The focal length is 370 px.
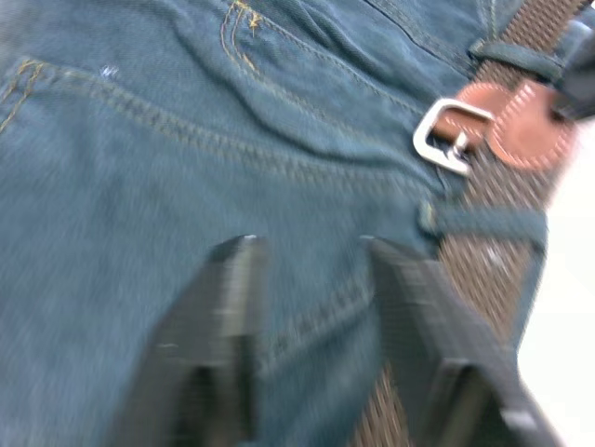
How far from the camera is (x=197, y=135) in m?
0.177

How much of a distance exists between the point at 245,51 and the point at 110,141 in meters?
0.082

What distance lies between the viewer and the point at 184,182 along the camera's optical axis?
0.560 ft

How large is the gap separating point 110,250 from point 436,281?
0.448 feet

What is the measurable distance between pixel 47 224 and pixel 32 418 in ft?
0.244

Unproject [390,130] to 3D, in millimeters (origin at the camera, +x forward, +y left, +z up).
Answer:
(196, -51, 49)

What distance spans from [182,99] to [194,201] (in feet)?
0.174

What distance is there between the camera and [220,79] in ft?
0.612

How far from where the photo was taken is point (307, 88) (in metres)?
0.194

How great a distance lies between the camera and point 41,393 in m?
0.137

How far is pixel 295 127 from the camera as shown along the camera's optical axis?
18.7 cm

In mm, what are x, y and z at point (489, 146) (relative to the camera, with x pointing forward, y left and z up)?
(183, -97, 38)

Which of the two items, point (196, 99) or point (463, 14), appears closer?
point (196, 99)

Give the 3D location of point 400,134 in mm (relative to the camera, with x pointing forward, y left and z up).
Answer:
(196, -56, 47)

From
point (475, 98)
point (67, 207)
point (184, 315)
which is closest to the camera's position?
point (184, 315)

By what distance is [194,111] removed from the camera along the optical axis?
180 mm

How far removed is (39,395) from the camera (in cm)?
13.7

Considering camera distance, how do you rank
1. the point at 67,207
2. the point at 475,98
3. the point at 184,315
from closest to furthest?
the point at 184,315 < the point at 67,207 < the point at 475,98

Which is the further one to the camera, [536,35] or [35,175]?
[536,35]

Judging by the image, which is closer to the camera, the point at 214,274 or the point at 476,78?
the point at 214,274

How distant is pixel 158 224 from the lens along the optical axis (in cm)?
16.4

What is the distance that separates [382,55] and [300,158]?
0.278 ft
